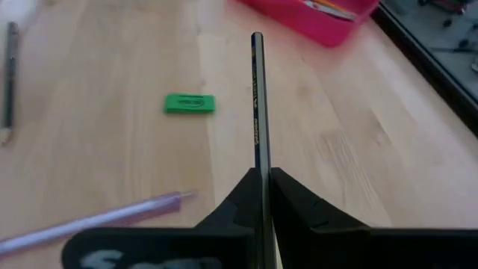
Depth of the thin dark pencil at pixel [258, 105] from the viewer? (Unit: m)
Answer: 0.124
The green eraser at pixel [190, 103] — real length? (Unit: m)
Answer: 0.047
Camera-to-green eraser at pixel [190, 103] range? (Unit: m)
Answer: 0.232
